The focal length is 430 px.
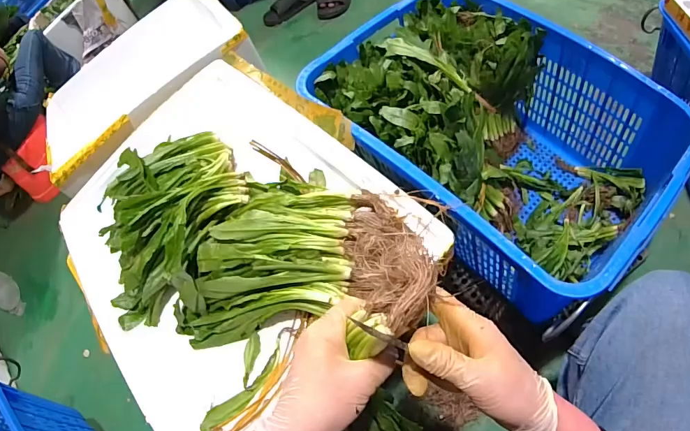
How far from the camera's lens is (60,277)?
1158mm

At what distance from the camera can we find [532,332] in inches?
27.61

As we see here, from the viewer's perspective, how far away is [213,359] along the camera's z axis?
52.7 cm

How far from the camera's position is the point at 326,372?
11.73 inches

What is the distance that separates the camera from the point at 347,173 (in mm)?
580

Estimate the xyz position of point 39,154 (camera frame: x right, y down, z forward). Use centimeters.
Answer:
(-105.4, -24.7, 120.1)

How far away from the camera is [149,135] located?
760 mm

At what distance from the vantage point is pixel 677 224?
75.5cm

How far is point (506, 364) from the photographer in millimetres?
276

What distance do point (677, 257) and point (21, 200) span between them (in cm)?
221.2

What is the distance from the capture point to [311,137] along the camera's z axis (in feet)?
2.068

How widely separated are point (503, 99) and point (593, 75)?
19.5cm

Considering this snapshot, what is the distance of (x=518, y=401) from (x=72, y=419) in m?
0.926

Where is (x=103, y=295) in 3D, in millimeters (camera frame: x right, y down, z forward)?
(-388, 116, 601)

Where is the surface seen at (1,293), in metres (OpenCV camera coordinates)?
(-1.141, 0.212, 1.064)

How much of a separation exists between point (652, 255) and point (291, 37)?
1.253 meters
